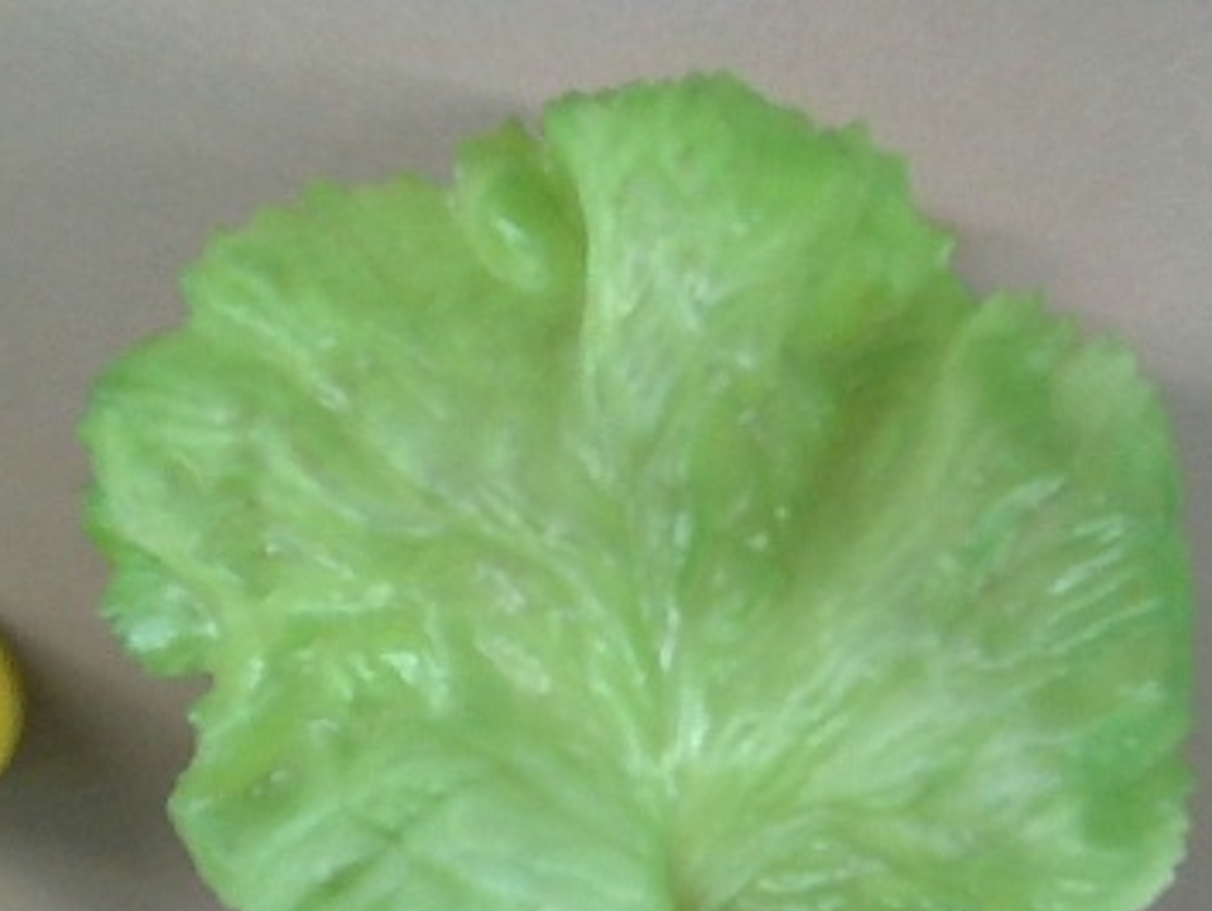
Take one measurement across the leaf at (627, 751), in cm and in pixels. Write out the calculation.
Real size ≈ 10.3 cm
Edges: (220, 900), (1181, 549)
Size in pixels = √((1181 − 220)² + (900 − 549)²) = 1023 px
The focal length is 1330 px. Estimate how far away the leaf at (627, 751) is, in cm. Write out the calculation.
Distance from the camera = focal length × real size / size in pixels = 1330 × 10.3 / 1023 = 13.4 cm
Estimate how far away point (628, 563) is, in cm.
13.2
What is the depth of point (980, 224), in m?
0.198
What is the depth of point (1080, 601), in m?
0.135
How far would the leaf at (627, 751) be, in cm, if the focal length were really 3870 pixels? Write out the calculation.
Distance from the camera = focal length × real size / size in pixels = 3870 × 10.3 / 1023 = 39.0 cm
